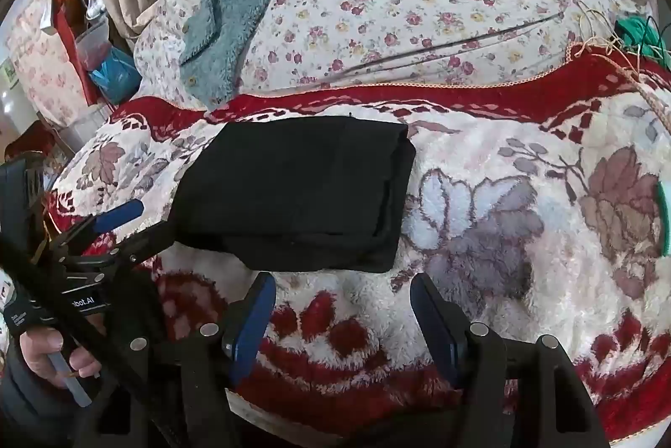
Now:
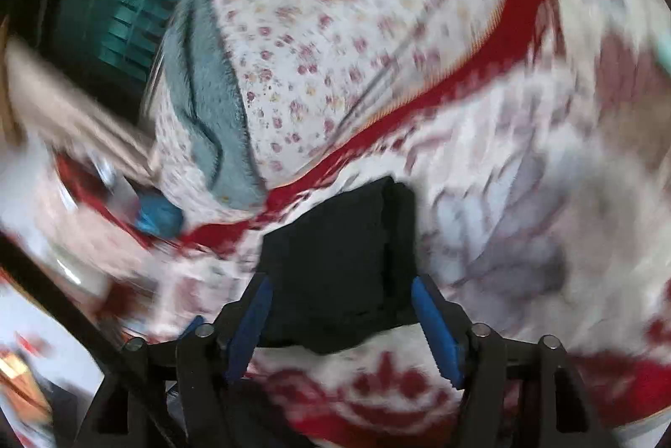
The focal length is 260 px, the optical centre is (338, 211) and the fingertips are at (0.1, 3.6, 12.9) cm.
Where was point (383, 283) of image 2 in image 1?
[378, 219]
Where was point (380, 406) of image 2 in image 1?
[298, 352]
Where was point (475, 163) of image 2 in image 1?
[474, 163]
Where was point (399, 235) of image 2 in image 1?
[397, 183]
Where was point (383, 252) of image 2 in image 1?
[383, 188]
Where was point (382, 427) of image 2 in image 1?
[294, 379]
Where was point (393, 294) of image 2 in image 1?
[379, 233]
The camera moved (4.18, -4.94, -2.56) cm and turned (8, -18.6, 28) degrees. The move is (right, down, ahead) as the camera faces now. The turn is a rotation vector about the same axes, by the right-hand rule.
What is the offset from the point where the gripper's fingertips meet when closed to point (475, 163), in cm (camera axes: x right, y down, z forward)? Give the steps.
Same point in image 1: (474, 163)
Lens distortion: significant, but it mostly cancels in the depth
Corrected for the turn = (474, 163) rotated by (-8, 18.6, -28) degrees = (554, 99)
Disparity in x = 554 - 475 = 79 px
Pixels from centre = 554 - 338 = 216 px
Depth = (focal length * move right - pixels from centre * move ahead) / disparity = (260 * 4.18 - 216 * (-2.56)) / 79 = (1086.8 - (-552.96)) / 79 = 1639.76 / 79 = 20.8 cm
Right of the camera: about 12.4 cm
Down from the camera: about -4.4 cm
Offset = (right, down, depth) - fingertips = (12.4, -4.4, 20.8) - (0.1, 3.6, 12.9) = (12.3, -8.0, 7.9) cm
Would the fingertips close on that exact spot? no
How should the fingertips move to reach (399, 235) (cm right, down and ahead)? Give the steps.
Same point in image 1: (397, 183)
Lens distortion: small
Corrected for the turn = (397, 183) rotated by (-8, 18.6, -28) degrees = (477, 168)
Disparity in x = 477 - 399 = 78 px
Pixels from centre = 477 - 338 = 139 px
Depth = (focal length * move right - pixels from centre * move ahead) / disparity = (260 * 4.18 - 139 * (-2.56)) / 78 = (1086.8 - (-355.84)) / 78 = 1442.64 / 78 = 18.5 cm
Right of the camera = (x - centre x) * depth / focal length = (399 - 338) * 18.5 / 260 = 4.3 cm
Down from the camera = (y - centre y) * depth / focal length = (235 - 211) * 18.5 / 260 = 1.7 cm
Offset = (right, down, depth) - fingertips = (4.3, 1.7, 18.5) - (0.1, 3.6, 12.9) = (4.2, -1.9, 5.6) cm
Would the fingertips close on that exact spot? no
